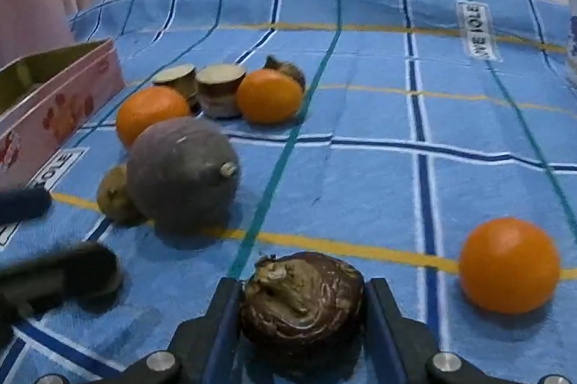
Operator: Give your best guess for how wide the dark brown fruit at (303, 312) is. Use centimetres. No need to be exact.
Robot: About 4cm, judging by the image.
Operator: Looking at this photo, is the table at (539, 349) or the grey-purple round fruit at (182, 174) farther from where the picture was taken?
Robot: The grey-purple round fruit is further away.
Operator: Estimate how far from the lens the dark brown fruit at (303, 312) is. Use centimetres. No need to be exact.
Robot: 10cm, roughly.
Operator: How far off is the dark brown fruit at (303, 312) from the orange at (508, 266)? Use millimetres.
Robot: Looks like 70mm.
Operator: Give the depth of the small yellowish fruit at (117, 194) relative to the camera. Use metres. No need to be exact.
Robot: Somewhere near 0.17m.
